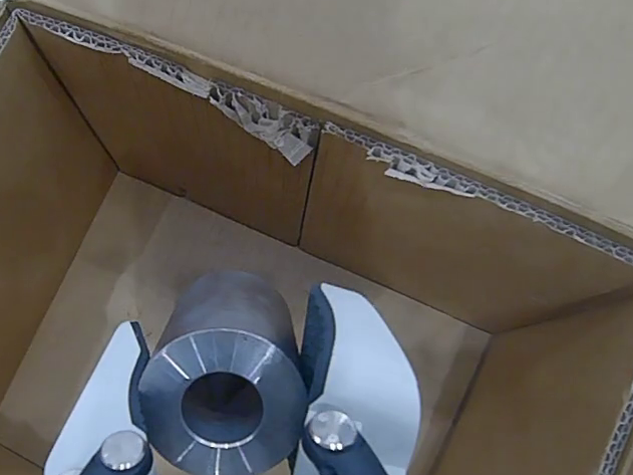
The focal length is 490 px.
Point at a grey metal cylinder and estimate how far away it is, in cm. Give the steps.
Pixel: (223, 391)
Edges: (140, 394), (296, 360)
Apparent span = √((296 − 140)² + (394 − 360)²) = 160 px
Actual span ≈ 3.4 cm
Depth = focal length × actual span / apparent span = 490 × 3.4 / 160 = 10.4 cm
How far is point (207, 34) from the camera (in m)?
0.193
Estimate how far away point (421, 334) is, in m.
0.323
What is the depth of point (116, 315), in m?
0.343
